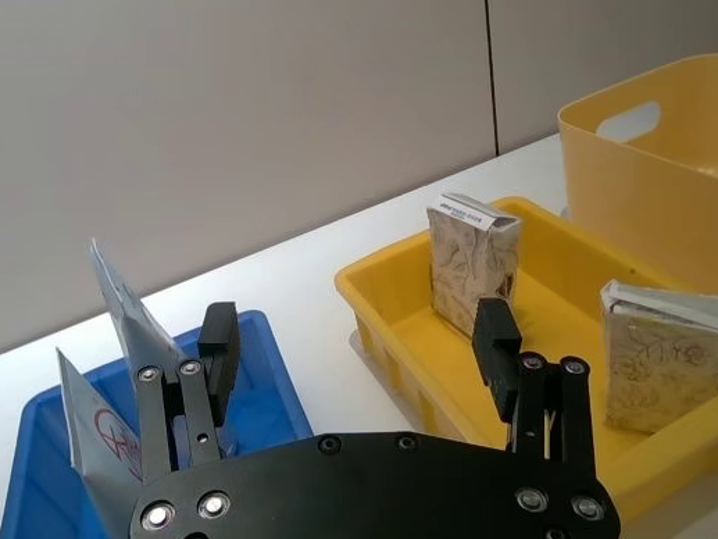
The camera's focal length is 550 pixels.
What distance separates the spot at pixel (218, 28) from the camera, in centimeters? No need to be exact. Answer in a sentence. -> The range from the camera to the spot at pixel (218, 28) is 48 centimeters.
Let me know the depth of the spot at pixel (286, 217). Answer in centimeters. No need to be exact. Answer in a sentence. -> From the lens, the spot at pixel (286, 217) is about 62 centimeters away.
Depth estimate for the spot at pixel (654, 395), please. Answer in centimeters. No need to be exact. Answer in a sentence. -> In camera coordinates, the spot at pixel (654, 395) has a depth of 32 centimeters.
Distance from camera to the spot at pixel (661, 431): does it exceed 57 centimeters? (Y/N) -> N
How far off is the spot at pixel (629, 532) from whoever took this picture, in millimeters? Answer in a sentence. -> The depth of the spot at pixel (629, 532) is 312 millimeters.
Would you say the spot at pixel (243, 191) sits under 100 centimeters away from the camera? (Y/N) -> Y
